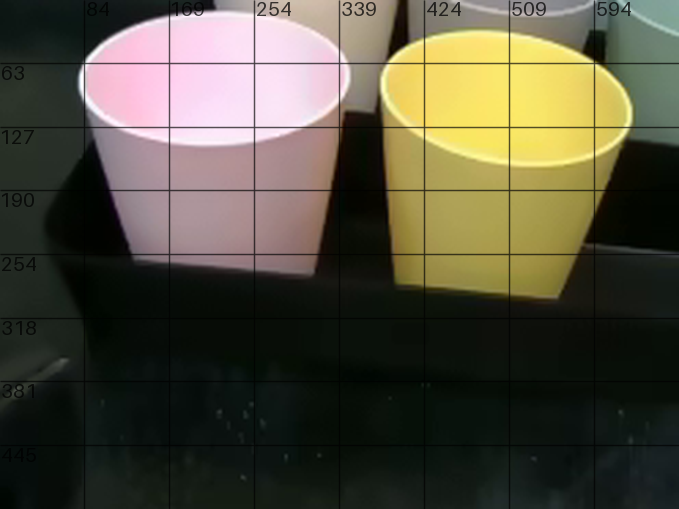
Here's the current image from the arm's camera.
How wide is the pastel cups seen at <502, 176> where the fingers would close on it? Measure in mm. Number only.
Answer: 68
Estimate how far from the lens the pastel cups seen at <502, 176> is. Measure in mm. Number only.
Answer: 246
